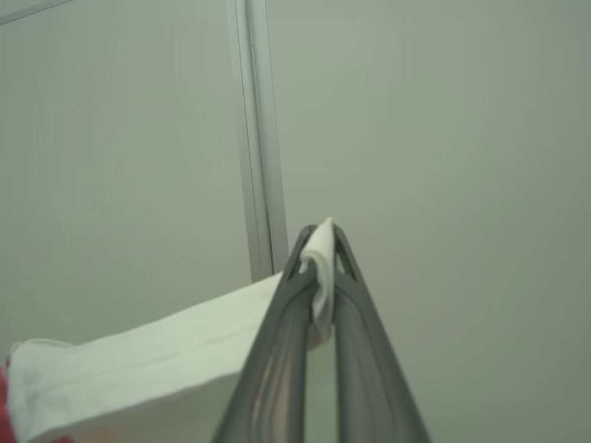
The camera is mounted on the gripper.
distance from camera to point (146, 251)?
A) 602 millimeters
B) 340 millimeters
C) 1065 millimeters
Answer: A) 602 millimeters
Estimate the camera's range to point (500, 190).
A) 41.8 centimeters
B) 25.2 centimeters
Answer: A) 41.8 centimeters
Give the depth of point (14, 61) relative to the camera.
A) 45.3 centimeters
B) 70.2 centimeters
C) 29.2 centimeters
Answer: B) 70.2 centimeters
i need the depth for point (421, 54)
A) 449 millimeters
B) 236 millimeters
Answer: A) 449 millimeters
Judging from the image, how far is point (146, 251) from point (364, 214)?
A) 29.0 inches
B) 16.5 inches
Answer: B) 16.5 inches
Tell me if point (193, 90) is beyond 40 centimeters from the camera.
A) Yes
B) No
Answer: A) Yes
